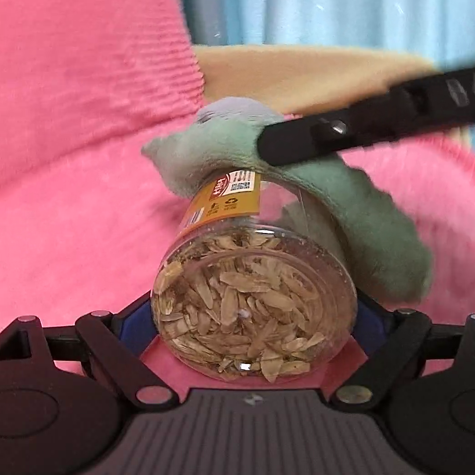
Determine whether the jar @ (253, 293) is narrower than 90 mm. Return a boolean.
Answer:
true
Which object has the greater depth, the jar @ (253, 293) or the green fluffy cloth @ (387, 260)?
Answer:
I'd go with the green fluffy cloth.
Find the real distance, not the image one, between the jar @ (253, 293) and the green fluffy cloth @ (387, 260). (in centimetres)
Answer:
Somewhere around 6.4 cm.
